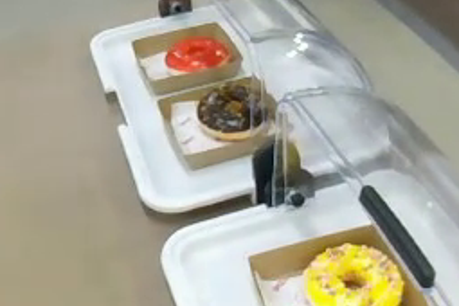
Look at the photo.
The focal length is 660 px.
- I want a half-size crop that excludes the yellow donut at column 353, row 281. Which half do I discard, right or left?
- right
- Measuring each object's horizontal distance from the right edge of the image, which is closer, the yellow donut at column 353, row 281 or the chocolate donut at column 233, row 112?
- the yellow donut
- If the picture were mirrored top-to-bottom, would the chocolate donut at column 233, row 112 then sit nearer the top edge than the yellow donut at column 353, row 281?
- no
